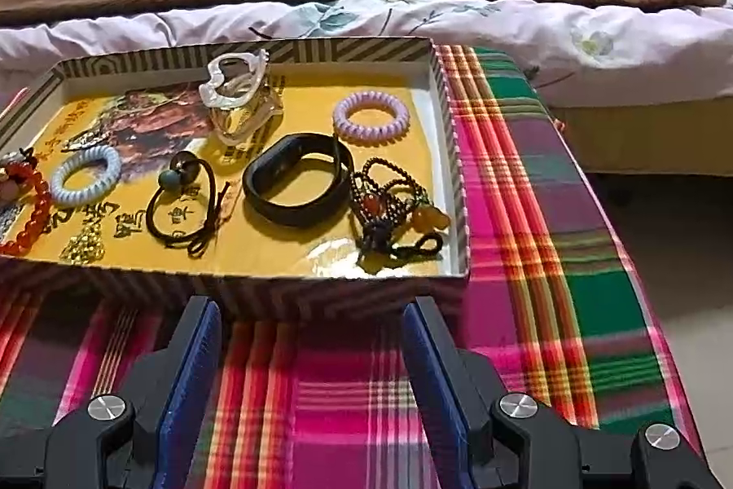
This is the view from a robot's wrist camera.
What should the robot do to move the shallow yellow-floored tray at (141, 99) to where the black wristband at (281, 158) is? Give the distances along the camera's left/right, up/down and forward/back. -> right 122 millimetres / down 55 millimetres / back 109 millimetres
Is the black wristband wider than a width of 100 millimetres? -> no
